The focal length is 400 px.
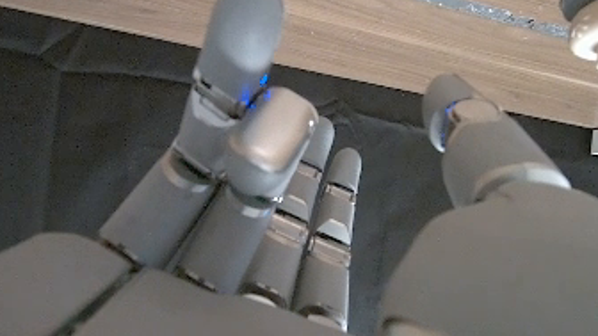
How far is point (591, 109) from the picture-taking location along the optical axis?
66.6 centimetres

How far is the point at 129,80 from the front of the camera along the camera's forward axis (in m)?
0.545

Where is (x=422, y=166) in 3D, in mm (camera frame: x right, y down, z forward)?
(205, 0, 664)

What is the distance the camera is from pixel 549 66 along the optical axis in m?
0.509

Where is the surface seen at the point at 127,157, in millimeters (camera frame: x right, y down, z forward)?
(-232, -11, 536)

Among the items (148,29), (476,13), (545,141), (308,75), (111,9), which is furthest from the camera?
(545,141)

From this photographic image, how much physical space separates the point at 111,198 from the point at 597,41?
0.520m

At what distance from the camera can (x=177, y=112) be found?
557mm

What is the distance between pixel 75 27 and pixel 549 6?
54.5 cm

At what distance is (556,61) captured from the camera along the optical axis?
0.491m

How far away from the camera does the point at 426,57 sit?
1.719ft

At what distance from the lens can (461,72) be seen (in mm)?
559

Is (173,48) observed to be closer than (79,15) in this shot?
No

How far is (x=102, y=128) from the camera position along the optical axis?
53.2 cm

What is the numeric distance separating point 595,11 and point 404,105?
0.475 m

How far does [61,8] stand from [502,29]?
506mm

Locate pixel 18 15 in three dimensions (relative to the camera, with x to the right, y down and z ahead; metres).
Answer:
(-0.355, -0.177, 0.514)

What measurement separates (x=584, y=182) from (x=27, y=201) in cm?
92.4

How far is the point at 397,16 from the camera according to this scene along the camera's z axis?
428 mm

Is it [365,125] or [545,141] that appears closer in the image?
[365,125]

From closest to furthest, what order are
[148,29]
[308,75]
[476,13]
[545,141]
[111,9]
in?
[476,13] → [111,9] → [148,29] → [308,75] → [545,141]

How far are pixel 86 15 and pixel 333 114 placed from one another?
358 millimetres

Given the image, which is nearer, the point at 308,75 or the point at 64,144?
the point at 64,144
